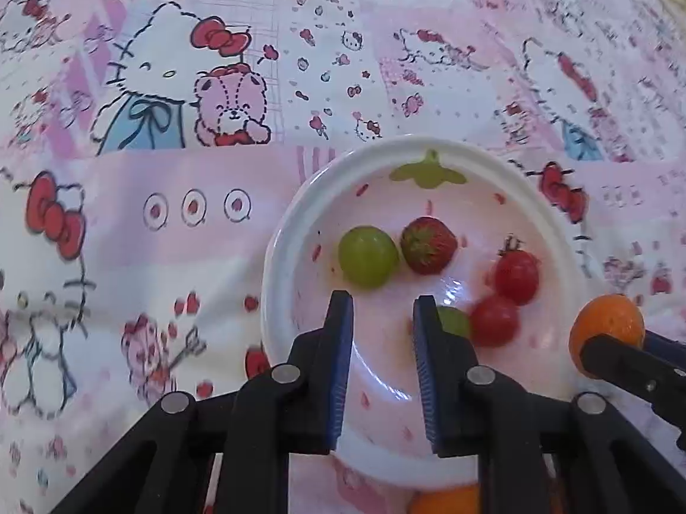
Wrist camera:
Question: In the real world, how wide is the green grape at (367, 251), in inches?
Answer: about 1.2 inches

Question: Estimate the distance between the camera and the small orange at (614, 315). In inches, please.
Answer: about 5.5 inches

Question: How much distance separates the camera from the pink Hello Kitty cloth, in inches?
Answer: about 8.5 inches

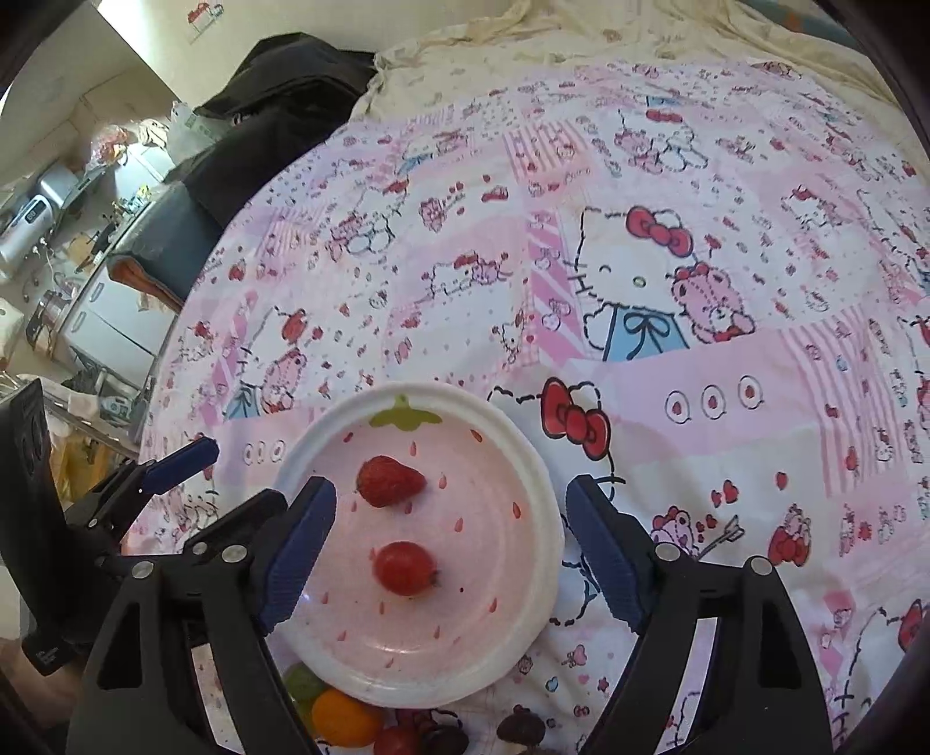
Question: In the real world, how wide is the fruit at (385, 483), in inches?
Answer: about 1.4 inches

Question: Estimate the distance between the camera and the plate. In inches, please.
Answer: about 7.5 inches

Question: How much distance separates the camera from the fruit at (385, 483), in inches?
Answer: about 7.9 inches

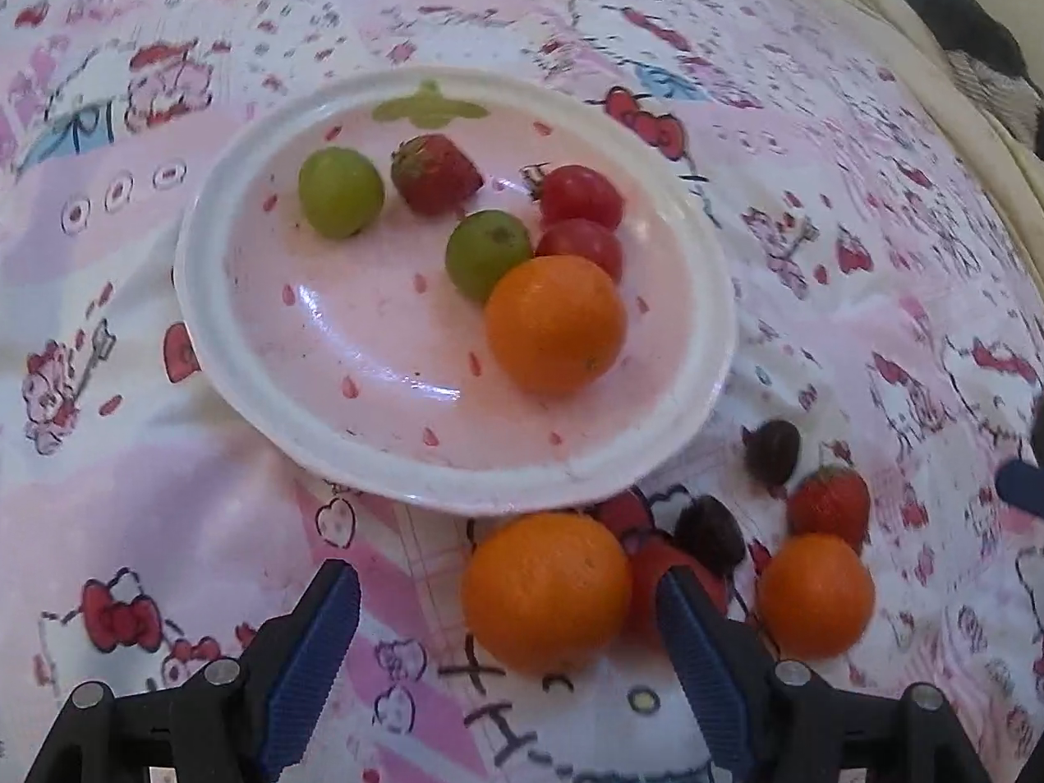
Question: In the real world, how wide is the small orange at (554, 318), in inches?
Answer: about 1.7 inches

Question: Estimate the distance between the camera and the pink Hello Kitty cloth. In inches, please.
Answer: about 8.6 inches

Question: How much distance separates the camera from the plate, in inches?
Answer: about 6.1 inches

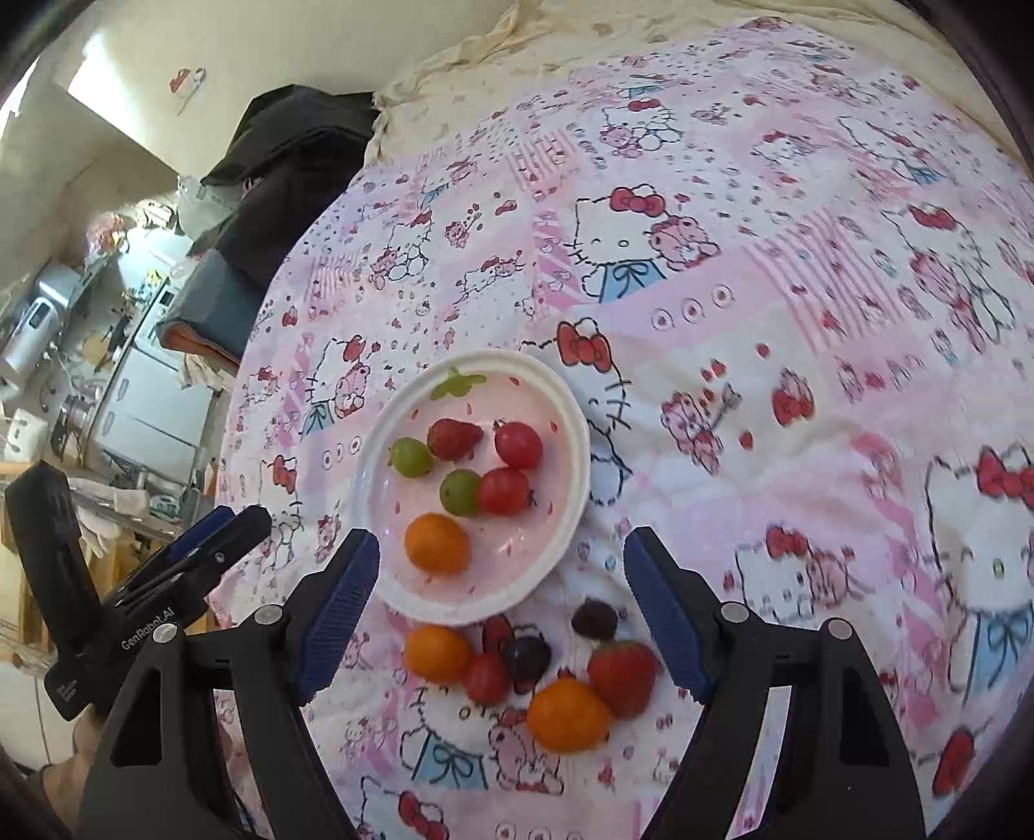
Question: In the real world, how wide is the cherry tomato at (518, 444), in inches?
Answer: about 1.2 inches

Question: Estimate the distance between the camera and the small orange at (436, 541). In inches, please.
Answer: about 9.7 inches

Question: How much distance separates the camera from the strawberry at (622, 669), in inches?
Answer: about 6.2 inches

